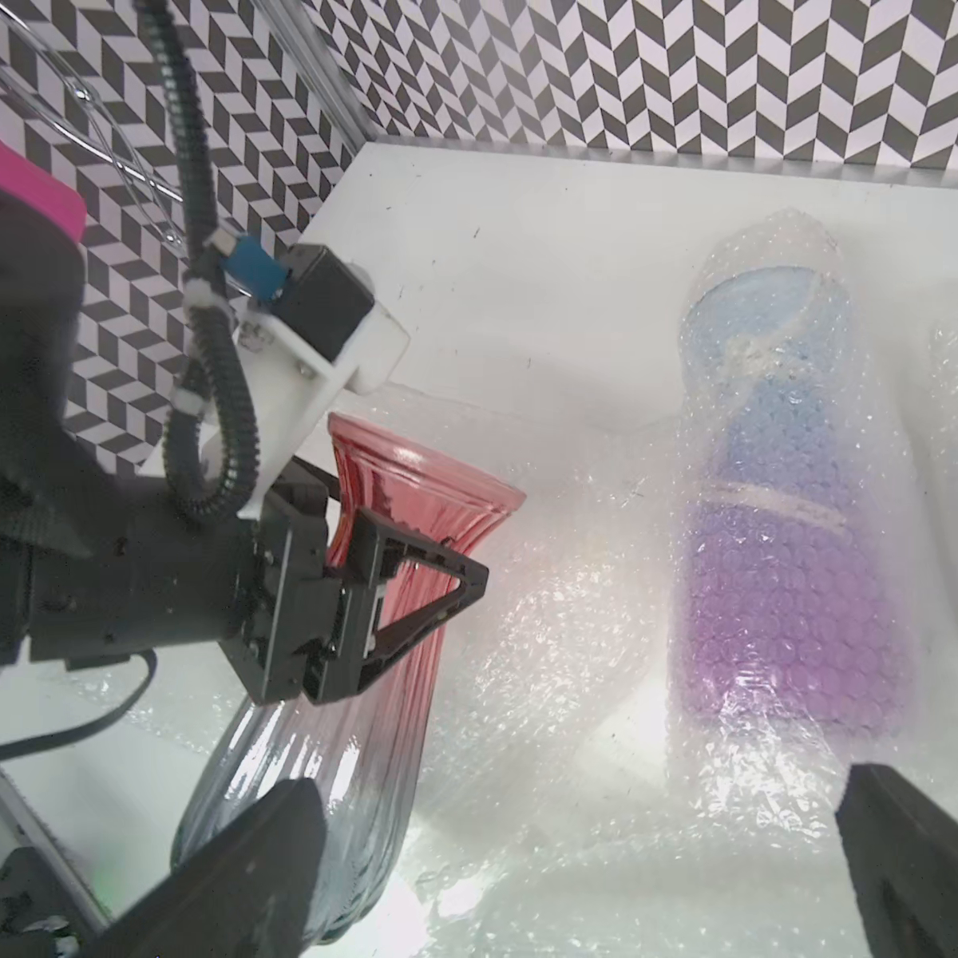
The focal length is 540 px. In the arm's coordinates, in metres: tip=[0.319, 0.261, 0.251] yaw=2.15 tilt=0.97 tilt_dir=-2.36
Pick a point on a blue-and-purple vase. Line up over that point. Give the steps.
Blue-and-purple vase: pixel (788, 582)
Going straight down, the gripper lands at: (653, 793)
Error right in the picture ≈ 0.074 m
Error up in the picture ≈ 0.078 m
Picture right, in the arm's axes = (cos(yaw), sin(yaw)) = (cos(2.15), sin(2.15)) = (-0.547, 0.837)
Picture up, in the arm's axes = (-sin(yaw), cos(yaw)) = (-0.837, -0.547)
Move = error right × picture right + error up × picture up = 0.074 × (-0.547, 0.837) + 0.078 × (-0.837, -0.547) = (-0.106, 0.019) m
Goal = tip + move = (0.319, 0.261) + (-0.106, 0.019) = (0.213, 0.280) m
Length of the move = √((-0.106)² + 0.019²) = 0.108 m
Lined up already (within 0.02 m)? 0.108 ≥ 0.02, so no
